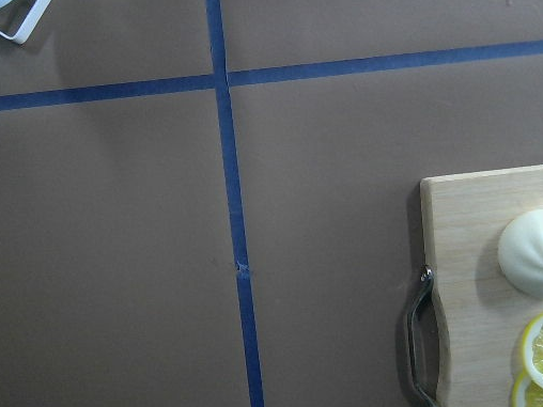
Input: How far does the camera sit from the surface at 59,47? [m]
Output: Roughly 0.335 meters from the viewpoint.
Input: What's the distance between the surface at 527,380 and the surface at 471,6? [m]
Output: 0.266 meters or so.
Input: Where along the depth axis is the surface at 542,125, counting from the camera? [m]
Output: Roughly 0.364 meters from the viewpoint.
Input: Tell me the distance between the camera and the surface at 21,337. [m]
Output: Close to 0.349 meters.
